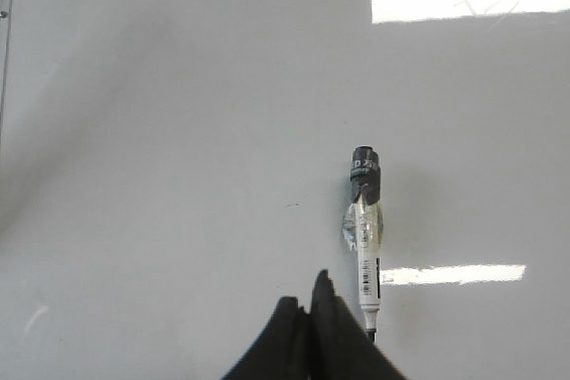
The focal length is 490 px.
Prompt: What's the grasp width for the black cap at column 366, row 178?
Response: Approximately 20 millimeters.

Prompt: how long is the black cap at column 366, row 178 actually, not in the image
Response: Approximately 35 millimeters.

